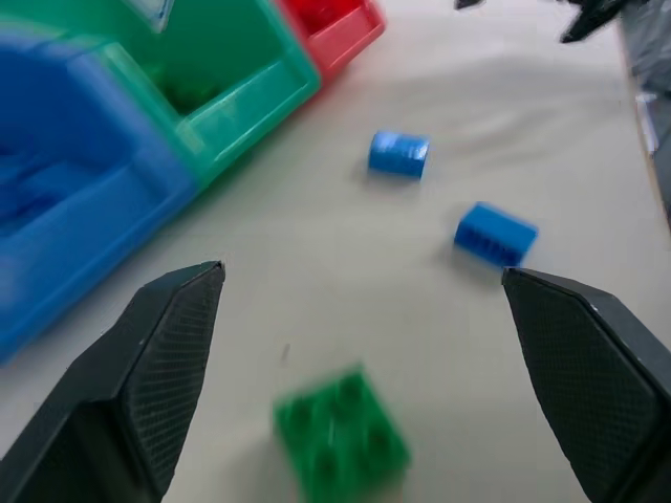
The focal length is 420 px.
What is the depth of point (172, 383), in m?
0.07
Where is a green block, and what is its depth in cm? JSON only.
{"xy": [346, 445], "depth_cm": 11.4}
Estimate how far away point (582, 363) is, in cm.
7.1
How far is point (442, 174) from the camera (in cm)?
22.9
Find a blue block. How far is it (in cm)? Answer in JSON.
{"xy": [490, 233], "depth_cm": 18.5}
